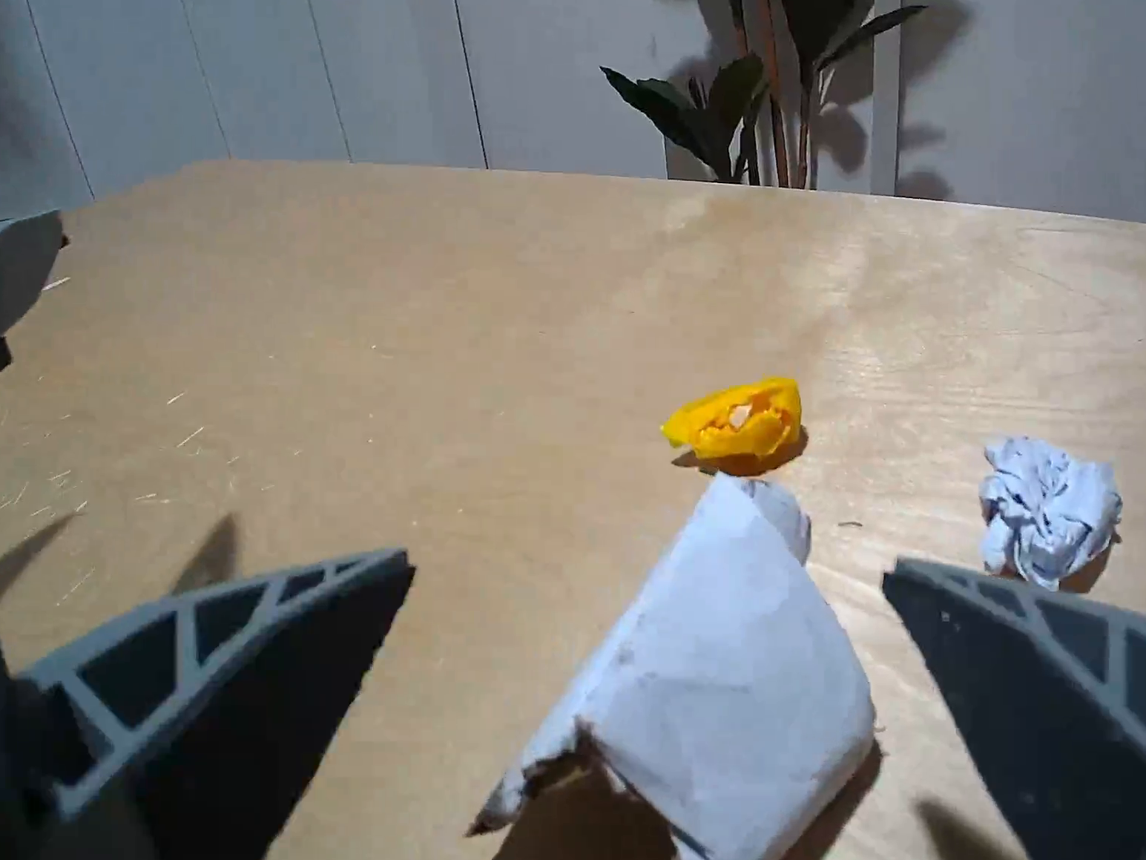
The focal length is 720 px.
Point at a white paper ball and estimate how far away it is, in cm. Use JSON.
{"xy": [1048, 512], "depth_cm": 19.8}
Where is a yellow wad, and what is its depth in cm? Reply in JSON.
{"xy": [736, 429], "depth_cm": 25.5}
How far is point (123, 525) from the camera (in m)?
0.27
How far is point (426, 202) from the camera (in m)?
0.64
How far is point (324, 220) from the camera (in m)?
0.63
